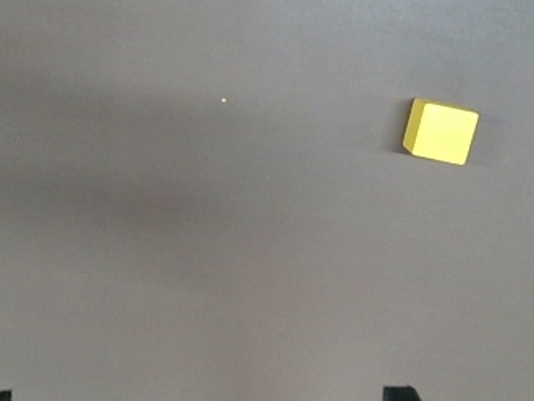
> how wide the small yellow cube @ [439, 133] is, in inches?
2.2 in
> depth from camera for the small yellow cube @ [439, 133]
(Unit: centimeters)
56.6 cm
